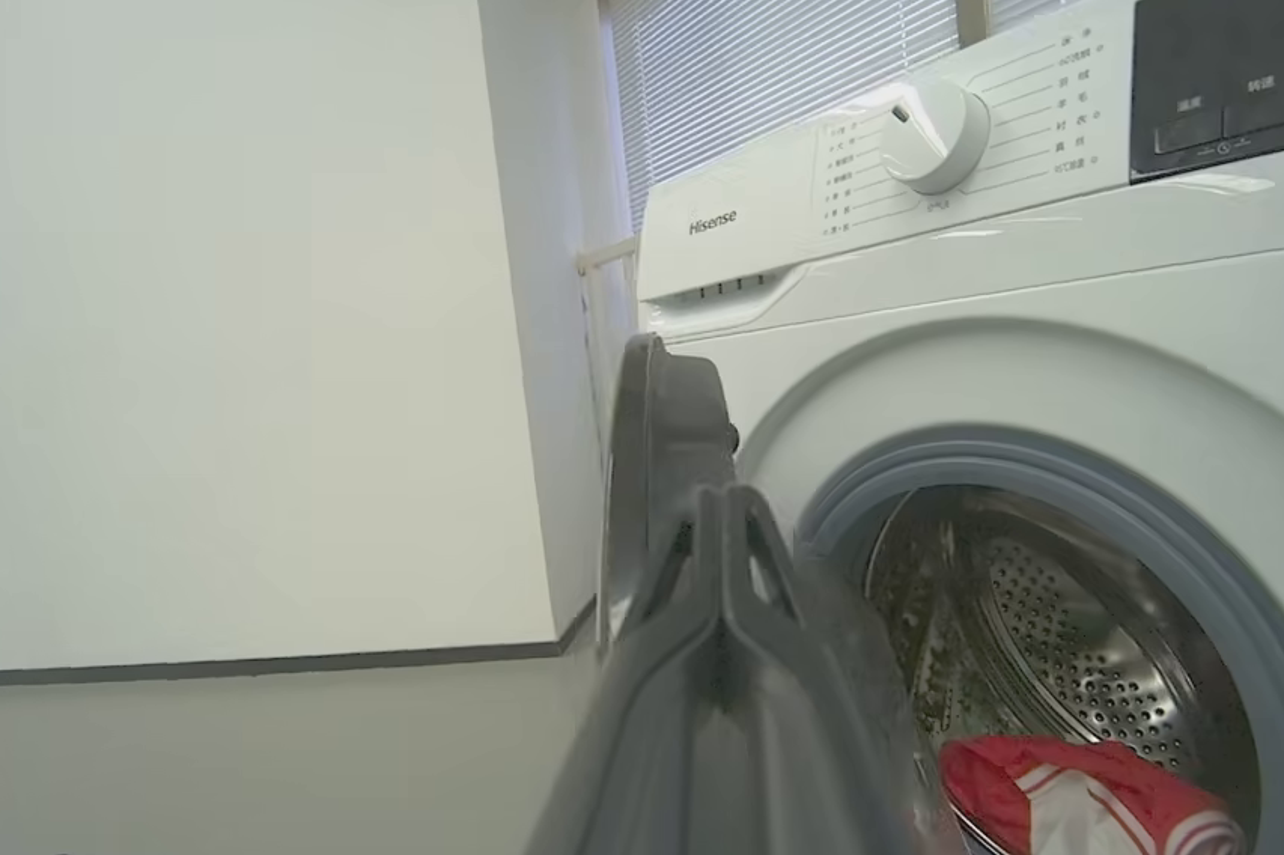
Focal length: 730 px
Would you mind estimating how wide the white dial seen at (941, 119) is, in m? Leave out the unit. 0.055
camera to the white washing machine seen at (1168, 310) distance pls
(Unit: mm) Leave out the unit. 295
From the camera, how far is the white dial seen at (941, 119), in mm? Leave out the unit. 368
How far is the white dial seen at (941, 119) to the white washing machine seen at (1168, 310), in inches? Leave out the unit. 5.7
